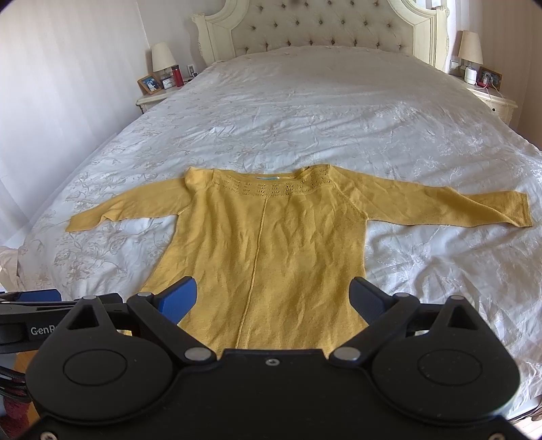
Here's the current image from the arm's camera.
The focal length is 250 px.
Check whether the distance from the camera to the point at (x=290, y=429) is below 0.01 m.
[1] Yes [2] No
2
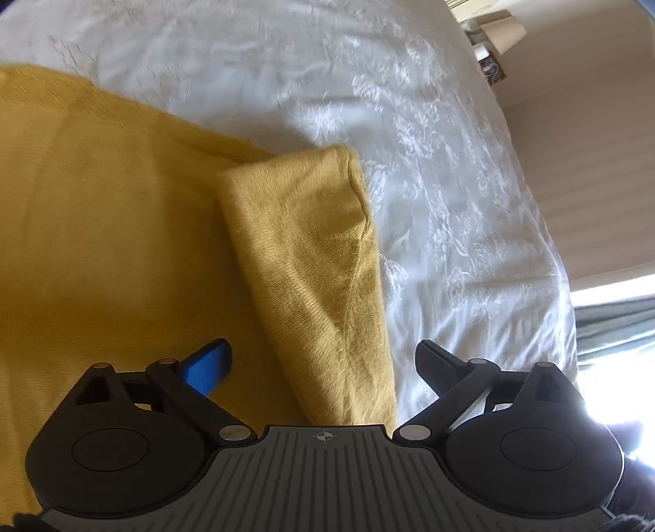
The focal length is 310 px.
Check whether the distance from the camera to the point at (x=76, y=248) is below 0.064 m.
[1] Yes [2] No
2
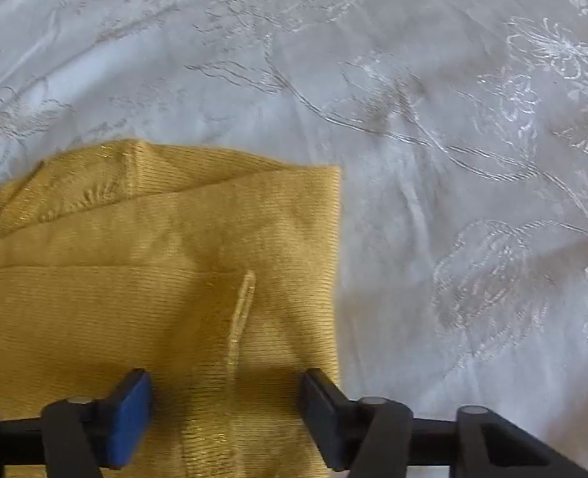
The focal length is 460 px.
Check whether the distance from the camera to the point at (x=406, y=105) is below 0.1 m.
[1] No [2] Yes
1
